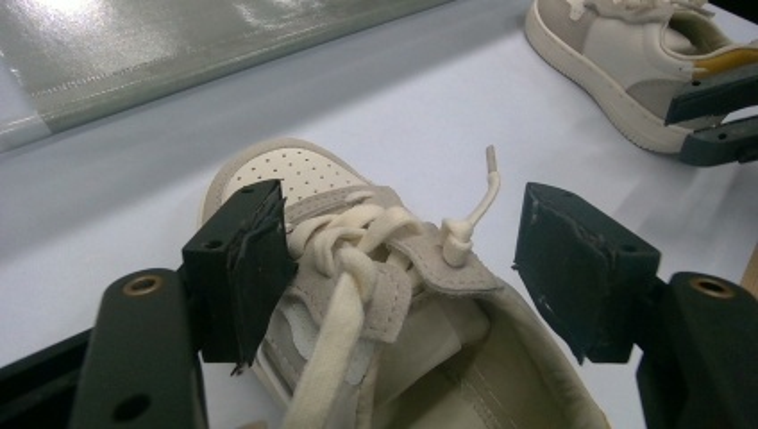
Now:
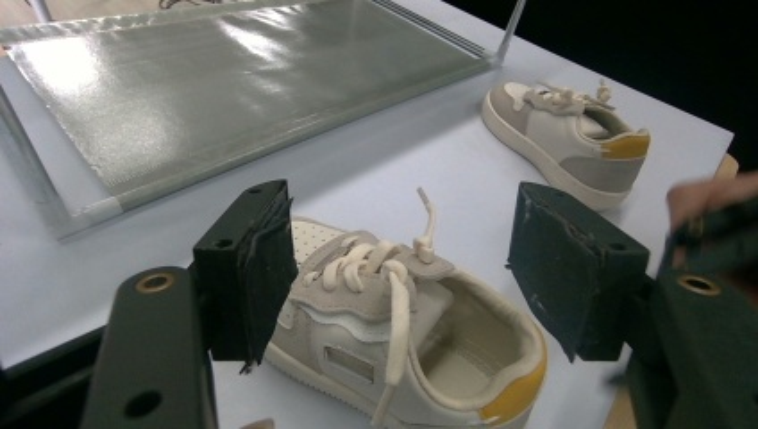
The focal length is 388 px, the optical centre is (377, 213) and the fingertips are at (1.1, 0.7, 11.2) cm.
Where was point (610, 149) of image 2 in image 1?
[706, 67]
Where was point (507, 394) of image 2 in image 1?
out of view
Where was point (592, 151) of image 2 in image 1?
[679, 70]
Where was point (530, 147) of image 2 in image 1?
[587, 69]
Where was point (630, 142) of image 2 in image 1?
[739, 56]
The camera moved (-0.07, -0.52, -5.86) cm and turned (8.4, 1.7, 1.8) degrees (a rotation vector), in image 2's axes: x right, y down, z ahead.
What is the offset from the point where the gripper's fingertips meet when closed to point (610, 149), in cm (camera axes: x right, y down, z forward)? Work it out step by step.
Same point in image 1: (706, 67)
Lens distortion: small
With the camera's turn undone = (706, 67) rotated by (-8.4, -1.7, -1.8) degrees = (670, 122)
Disparity in x = 670 - 610 = 60 px
Pixels from centre = 670 - 377 = 293 px
Depth = (focal length * move right - pixels from centre * move ahead) / disparity = (388 * (-0.07) - 293 * (-5.86)) / 60 = (-27.16 - (-1716.98)) / 60 = 1689.82 / 60 = 28.2 cm
Right of the camera: about 17.1 cm
Down from the camera: about -4.7 cm
From the fingertips = (right, down, depth) - fingertips = (17.1, -4.7, 28.2) - (1.1, 0.7, 11.2) = (16.0, -5.4, 17.0) cm
If I closed now, would that point be between the fingertips? no
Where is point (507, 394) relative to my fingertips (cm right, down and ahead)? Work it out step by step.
Same point in image 1: out of view, so can't triangulate
Depth by eye: about 12.9 cm
Right of the camera = (x - centre x) * depth / focal length = (507 - 377) * 12.9 / 388 = 4.3 cm
Down from the camera = (y - centre y) * depth / focal length = (394 - 213) * 12.9 / 388 = 6.0 cm
From the fingertips = (right, down, depth) - fingertips = (4.3, 6.0, 12.9) - (1.1, 0.7, 11.2) = (3.2, 5.3, 1.7) cm
If I closed now, would that point be between the fingertips? no
